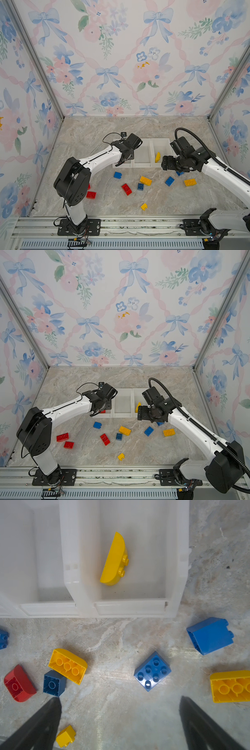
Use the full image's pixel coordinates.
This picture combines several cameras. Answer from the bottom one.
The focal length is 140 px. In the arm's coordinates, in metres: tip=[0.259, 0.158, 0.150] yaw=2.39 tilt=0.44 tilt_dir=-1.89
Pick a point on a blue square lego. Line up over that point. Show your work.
Blue square lego: at (152, 670)
Spot straight below the gripper: (140, 652)
Offset right in the picture ≈ 0.019 m
Offset up in the picture ≈ -0.022 m
Picture right, in the arm's axes = (cos(yaw), sin(yaw)) = (cos(2.39), sin(2.39)) = (-0.731, 0.683)
Picture up, in the arm's axes = (-sin(yaw), cos(yaw)) = (-0.683, -0.731)
Move = offset right × picture right + offset up × picture up = 0.019 × (-0.731, 0.683) + (-0.022) × (-0.683, -0.731) = (0.001, 0.029) m
Target = tip + move = (0.259, 0.158) + (0.001, 0.029) = (0.260, 0.187) m
Length of the move = √(0.001² + 0.029²) = 0.029 m
Lined up to begin with (within 0.02 m)? 0.029 ≥ 0.02, so no
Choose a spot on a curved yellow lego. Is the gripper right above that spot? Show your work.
Curved yellow lego: at (115, 560)
Spot straight below the gripper: (140, 652)
Offset right in the picture ≈ -0.033 m
Offset up in the picture ≈ 0.124 m
Picture right, in the arm's axes = (cos(yaw), sin(yaw)) = (cos(2.39), sin(2.39)) = (-0.731, 0.683)
Picture up, in the arm's axes = (-sin(yaw), cos(yaw)) = (-0.683, -0.731)
Move = offset right × picture right + offset up × picture up = -0.033 × (-0.731, 0.683) + 0.124 × (-0.683, -0.731) = (-0.061, -0.113) m
Target = tip + move = (0.259, 0.158) + (-0.061, -0.113) = (0.198, 0.045) m
Length of the move = √((-0.061)² + (-0.113)²) = 0.128 m
Lined up (within 0.02 m)? 0.128 ≥ 0.02, so no
